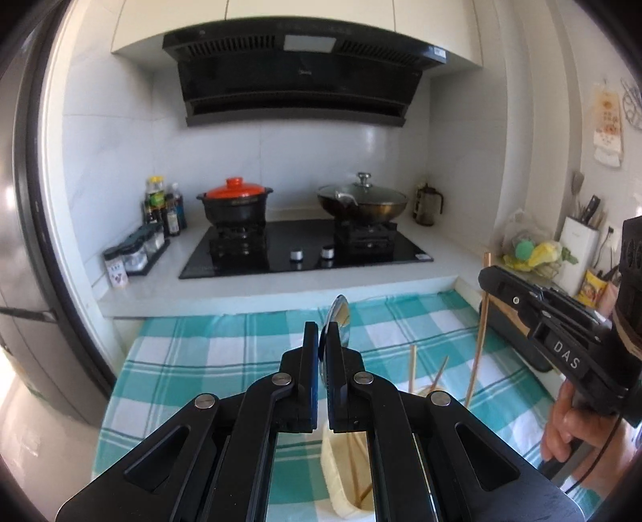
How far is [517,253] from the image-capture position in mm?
641

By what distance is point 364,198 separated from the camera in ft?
2.300

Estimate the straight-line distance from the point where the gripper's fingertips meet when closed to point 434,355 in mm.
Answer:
429

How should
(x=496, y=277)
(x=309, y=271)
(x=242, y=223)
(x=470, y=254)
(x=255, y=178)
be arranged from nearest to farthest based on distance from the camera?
(x=496, y=277)
(x=309, y=271)
(x=242, y=223)
(x=470, y=254)
(x=255, y=178)

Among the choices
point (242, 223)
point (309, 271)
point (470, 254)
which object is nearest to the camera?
point (309, 271)

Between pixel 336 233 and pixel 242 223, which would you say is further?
pixel 336 233

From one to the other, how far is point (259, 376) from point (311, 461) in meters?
0.186

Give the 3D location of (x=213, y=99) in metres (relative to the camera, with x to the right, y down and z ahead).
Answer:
(-0.379, -0.599, 0.686)

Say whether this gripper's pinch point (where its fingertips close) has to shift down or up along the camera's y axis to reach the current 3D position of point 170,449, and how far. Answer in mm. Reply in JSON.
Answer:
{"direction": "down", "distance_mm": 19}

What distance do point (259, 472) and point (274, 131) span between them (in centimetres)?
105.5

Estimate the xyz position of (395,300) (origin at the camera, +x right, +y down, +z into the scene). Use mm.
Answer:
(200, 91, 620)

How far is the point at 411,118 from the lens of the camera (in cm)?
95.5

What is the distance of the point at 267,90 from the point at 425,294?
0.850 m

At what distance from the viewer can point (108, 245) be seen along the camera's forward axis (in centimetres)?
54.3

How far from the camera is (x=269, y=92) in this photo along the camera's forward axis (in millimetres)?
710

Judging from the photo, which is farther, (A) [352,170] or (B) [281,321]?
(A) [352,170]

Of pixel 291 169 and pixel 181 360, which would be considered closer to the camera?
pixel 181 360

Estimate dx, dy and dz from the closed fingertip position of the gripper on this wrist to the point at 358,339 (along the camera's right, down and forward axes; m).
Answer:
(0.085, 0.121, 0.375)

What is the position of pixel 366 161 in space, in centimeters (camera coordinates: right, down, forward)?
(21.3, -46.4, 102.3)

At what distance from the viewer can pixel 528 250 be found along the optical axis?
0.594m

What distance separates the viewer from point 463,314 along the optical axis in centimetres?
57.1

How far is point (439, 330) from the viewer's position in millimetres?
522

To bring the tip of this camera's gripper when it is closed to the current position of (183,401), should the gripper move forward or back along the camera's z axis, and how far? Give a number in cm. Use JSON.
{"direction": "forward", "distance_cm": 20.8}

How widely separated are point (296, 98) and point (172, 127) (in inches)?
20.91

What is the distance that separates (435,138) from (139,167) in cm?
126.9

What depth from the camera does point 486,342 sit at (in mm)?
471

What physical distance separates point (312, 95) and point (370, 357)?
865 mm
